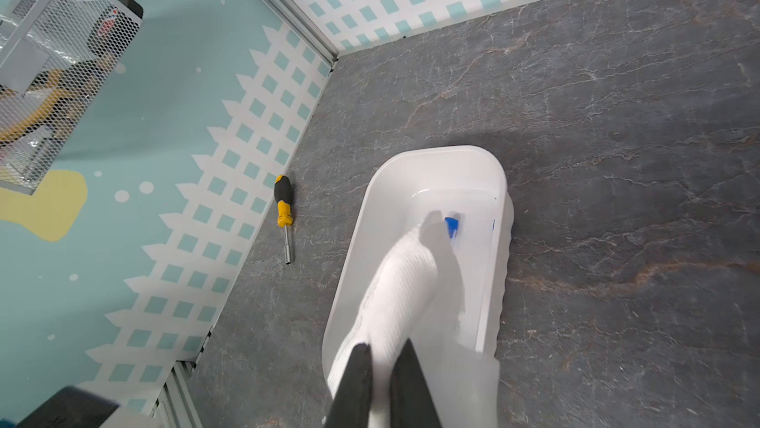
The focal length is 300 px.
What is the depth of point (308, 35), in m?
0.723
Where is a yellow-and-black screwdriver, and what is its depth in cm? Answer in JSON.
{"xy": [283, 193], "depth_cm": 58.5}
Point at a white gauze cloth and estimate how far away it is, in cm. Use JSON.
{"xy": [401, 289], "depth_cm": 9.0}
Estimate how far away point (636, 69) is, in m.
0.296
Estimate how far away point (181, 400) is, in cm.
55.8
